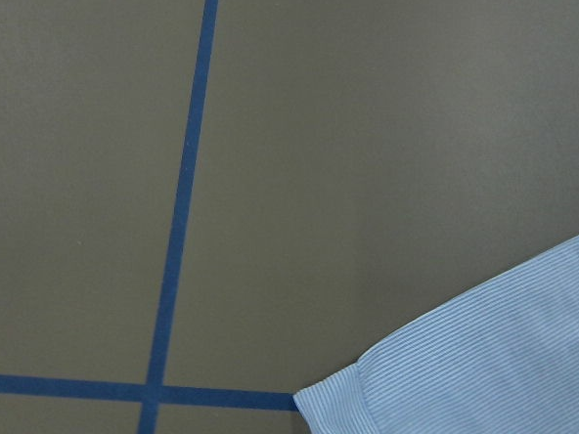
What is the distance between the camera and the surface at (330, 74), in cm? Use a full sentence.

Looking through the camera, the surface at (330, 74) is about 35.1cm away.

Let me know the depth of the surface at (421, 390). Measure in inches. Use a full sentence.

The camera is separated from the surface at (421, 390) by 11.1in.

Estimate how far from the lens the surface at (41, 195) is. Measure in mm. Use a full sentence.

The camera sees the surface at (41, 195) at a depth of 297mm.

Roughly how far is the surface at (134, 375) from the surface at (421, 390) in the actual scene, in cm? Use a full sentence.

From the surface at (134, 375) to the surface at (421, 390) it is 17.5cm.

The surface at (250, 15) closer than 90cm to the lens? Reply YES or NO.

YES

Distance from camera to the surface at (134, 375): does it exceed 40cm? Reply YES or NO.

NO

